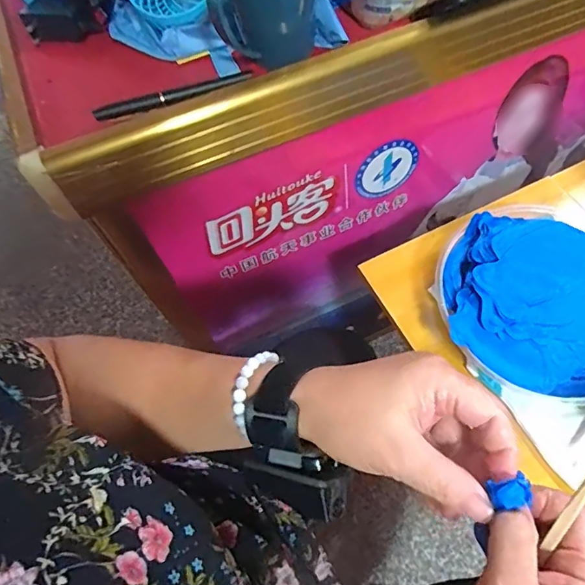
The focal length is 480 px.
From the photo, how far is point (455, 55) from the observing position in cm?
46.7

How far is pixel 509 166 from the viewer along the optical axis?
0.69 metres

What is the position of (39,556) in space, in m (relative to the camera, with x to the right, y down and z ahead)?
(-0.098, 0.105, 0.201)

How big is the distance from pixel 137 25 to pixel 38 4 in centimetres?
9.5

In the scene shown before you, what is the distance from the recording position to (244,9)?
0.41 metres

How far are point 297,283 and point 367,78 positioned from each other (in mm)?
329

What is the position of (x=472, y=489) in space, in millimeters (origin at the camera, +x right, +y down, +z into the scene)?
(98, 105, 248)

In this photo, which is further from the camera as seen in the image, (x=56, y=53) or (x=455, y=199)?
(x=455, y=199)

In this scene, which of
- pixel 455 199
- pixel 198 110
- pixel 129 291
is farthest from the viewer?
pixel 129 291

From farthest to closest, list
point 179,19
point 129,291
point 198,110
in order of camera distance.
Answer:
point 129,291, point 179,19, point 198,110

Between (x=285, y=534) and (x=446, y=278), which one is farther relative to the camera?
(x=446, y=278)

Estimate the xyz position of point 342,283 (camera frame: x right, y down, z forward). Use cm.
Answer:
(8.6, -1.4, 78.0)

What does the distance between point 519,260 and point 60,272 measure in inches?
41.20

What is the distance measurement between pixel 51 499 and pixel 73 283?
1.04 m

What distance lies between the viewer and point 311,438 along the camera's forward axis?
0.890 ft

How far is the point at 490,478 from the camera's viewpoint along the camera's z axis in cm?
25.1

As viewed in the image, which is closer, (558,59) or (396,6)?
(396,6)

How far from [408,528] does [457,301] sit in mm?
546

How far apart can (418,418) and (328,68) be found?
12.75 inches

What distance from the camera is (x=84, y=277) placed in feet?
3.90

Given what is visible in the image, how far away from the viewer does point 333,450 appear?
0.26 metres

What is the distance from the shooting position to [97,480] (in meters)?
0.25

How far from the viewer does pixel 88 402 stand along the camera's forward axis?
1.095ft
